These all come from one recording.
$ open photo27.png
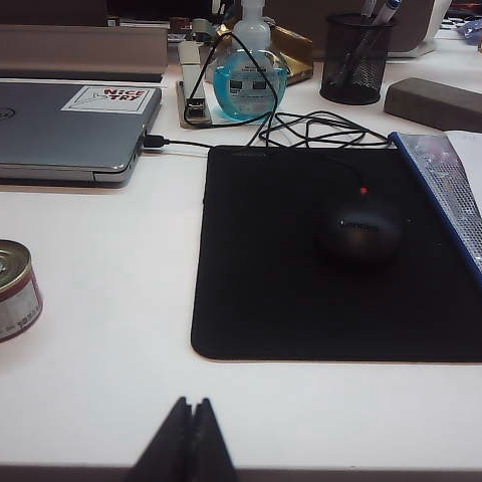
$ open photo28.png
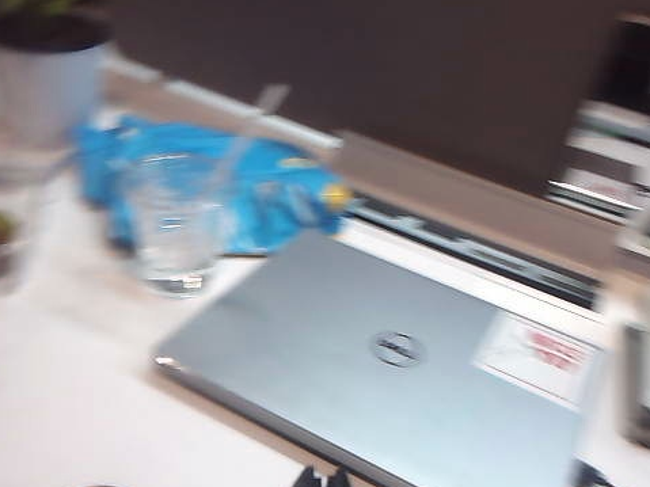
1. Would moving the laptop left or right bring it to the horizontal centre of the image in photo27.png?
right
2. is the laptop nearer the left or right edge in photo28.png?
right
